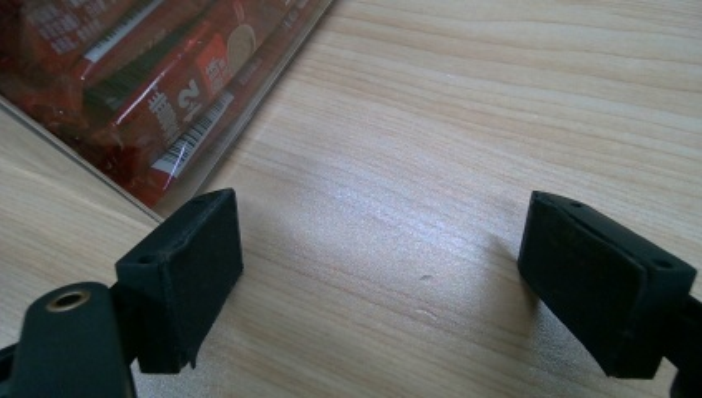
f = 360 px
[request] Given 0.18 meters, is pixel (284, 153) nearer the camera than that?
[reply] yes
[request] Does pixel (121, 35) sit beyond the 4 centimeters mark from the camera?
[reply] yes
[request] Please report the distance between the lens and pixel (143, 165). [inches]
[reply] roughly 3.6 inches
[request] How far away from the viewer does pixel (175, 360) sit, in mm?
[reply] roughly 63 millimeters
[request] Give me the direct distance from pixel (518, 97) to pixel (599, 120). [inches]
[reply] roughly 1.2 inches
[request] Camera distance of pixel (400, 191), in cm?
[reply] roughly 11.8 centimeters
